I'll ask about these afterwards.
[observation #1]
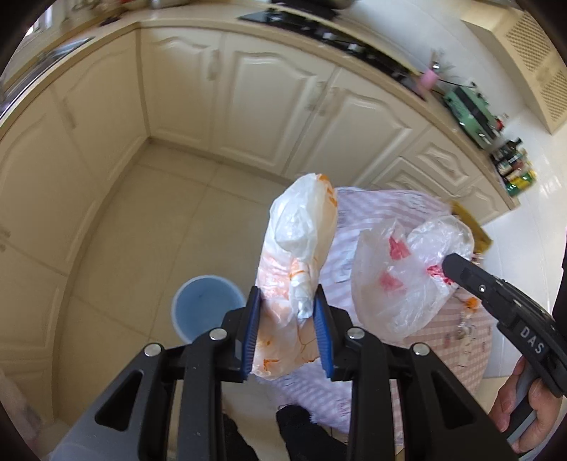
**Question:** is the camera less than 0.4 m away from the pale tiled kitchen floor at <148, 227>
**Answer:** No.

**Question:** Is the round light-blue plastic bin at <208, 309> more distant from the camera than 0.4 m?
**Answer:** Yes.

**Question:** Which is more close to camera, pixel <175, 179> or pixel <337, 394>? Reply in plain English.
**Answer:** The nearer one is pixel <337, 394>.

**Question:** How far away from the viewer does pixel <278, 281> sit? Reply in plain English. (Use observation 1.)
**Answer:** The camera is 0.125 m from pixel <278, 281>.

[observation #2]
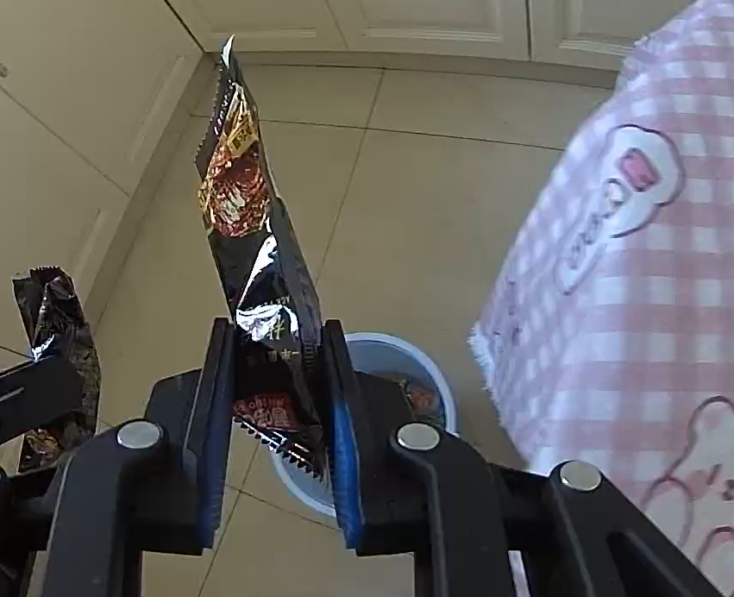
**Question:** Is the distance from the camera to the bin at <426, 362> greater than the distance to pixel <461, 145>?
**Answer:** No.

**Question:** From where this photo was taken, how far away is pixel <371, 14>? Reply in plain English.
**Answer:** Roughly 0.959 m.

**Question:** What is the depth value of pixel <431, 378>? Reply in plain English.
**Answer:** Approximately 0.668 m.

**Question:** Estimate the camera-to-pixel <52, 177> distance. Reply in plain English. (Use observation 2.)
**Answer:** That's 0.875 m.

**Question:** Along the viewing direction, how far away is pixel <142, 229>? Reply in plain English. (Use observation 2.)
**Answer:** Pixel <142, 229> sits about 1.180 m away.

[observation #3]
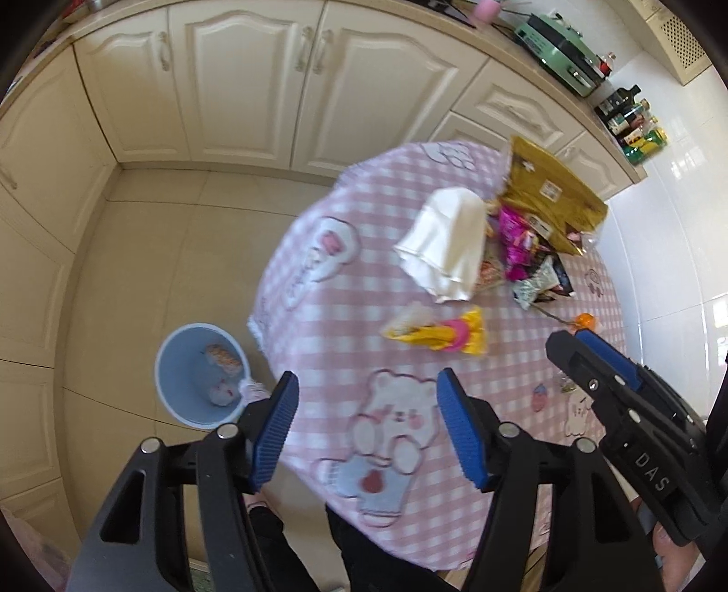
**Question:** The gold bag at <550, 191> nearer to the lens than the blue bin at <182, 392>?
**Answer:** Yes.

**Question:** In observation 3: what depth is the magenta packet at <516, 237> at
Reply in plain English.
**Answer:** Estimated at 0.264 m.

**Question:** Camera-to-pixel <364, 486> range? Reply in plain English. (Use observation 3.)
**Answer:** Somewhere near 0.185 m.

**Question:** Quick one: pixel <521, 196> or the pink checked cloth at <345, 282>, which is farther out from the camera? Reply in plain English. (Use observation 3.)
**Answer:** Looks like pixel <521, 196>.

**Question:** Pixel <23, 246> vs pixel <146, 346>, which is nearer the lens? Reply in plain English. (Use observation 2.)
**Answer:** Closer: pixel <23, 246>

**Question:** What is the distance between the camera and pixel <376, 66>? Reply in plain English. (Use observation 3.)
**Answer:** 0.513 m or so.

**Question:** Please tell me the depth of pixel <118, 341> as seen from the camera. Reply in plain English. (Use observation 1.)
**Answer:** The depth is 0.651 m.

